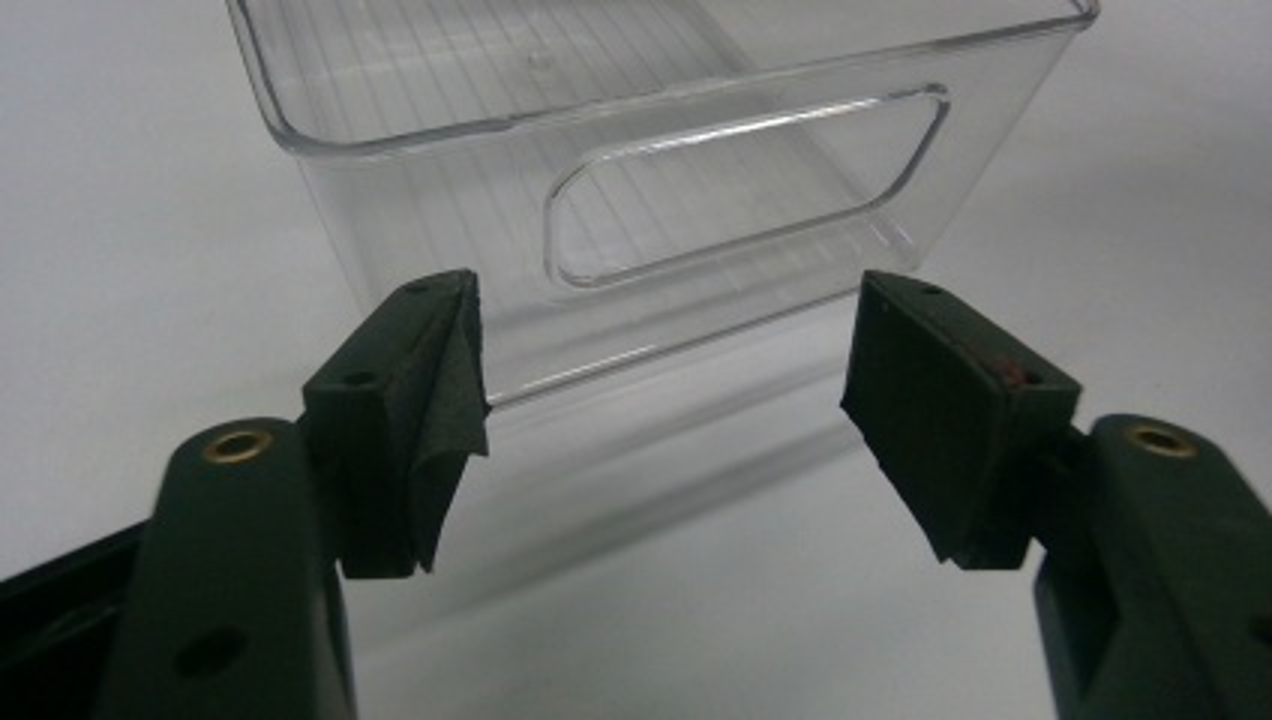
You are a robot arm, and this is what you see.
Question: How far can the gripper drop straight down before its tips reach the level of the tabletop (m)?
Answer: 0.054

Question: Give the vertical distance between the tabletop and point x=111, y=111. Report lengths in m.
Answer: 0.000

